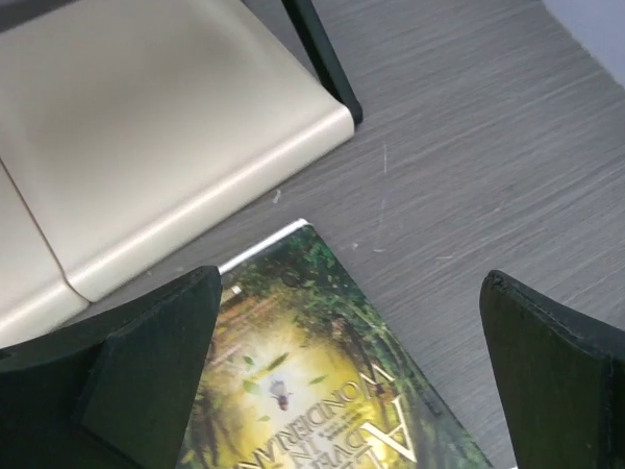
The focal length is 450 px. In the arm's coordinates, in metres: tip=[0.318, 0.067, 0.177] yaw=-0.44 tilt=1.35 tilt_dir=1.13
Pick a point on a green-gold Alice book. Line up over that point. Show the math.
Green-gold Alice book: at (317, 396)
Where the gripper would land: (348, 363)
Gap right in the picture ≈ -0.019 m
Gap up in the picture ≈ -0.020 m
Picture right, in the arm's axes = (cos(yaw), sin(yaw)) = (cos(-0.44), sin(-0.44)) = (0.905, -0.426)
Picture up, in the arm's axes = (-sin(yaw), cos(yaw)) = (0.426, 0.905)
Move = gap right × picture right + gap up × picture up = -0.019 × (0.905, -0.426) + (-0.020) × (0.426, 0.905) = (-0.026, -0.010) m
Goal = tip + move = (0.318, 0.067) + (-0.026, -0.010) = (0.292, 0.057) m
Distance to move = √((-0.026)² + (-0.010)²) = 0.028 m
Lined up before moving (within 0.02 m)? 0.028 ≥ 0.02, so no
